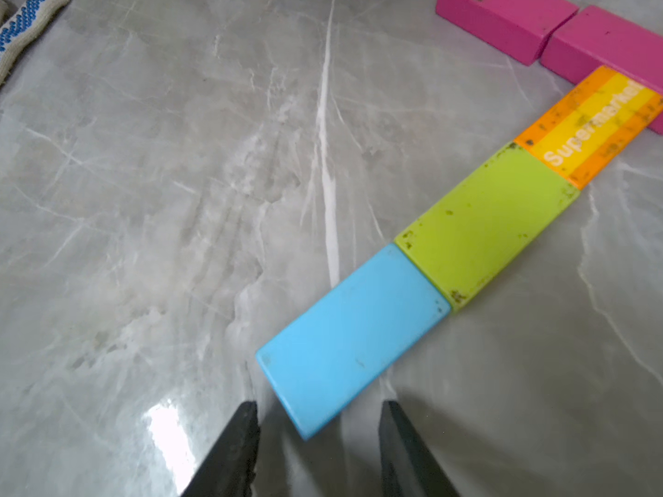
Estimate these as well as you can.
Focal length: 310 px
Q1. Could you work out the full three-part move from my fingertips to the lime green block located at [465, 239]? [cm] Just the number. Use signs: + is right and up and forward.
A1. 4.8, 4.2, 3.2

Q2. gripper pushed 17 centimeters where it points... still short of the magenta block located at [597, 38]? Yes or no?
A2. no

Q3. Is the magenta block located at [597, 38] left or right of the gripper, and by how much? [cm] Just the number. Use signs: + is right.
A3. 12.1

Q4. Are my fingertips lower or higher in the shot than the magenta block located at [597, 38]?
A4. lower

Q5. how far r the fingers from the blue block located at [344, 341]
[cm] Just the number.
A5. 2.3

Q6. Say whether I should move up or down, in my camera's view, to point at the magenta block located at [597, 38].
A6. up

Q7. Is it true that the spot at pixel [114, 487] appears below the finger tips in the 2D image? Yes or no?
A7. yes

